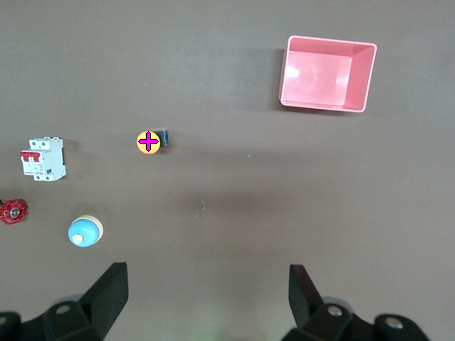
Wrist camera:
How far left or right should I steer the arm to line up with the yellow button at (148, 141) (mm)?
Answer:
Left by 123 millimeters.
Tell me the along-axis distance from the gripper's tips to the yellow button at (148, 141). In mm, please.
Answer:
311 millimeters.
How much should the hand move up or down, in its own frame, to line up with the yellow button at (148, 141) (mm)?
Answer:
Up by 76 millimeters.
